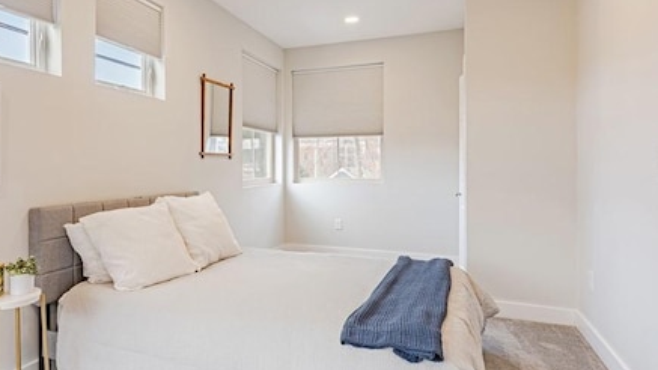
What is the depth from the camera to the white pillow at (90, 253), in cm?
227.7
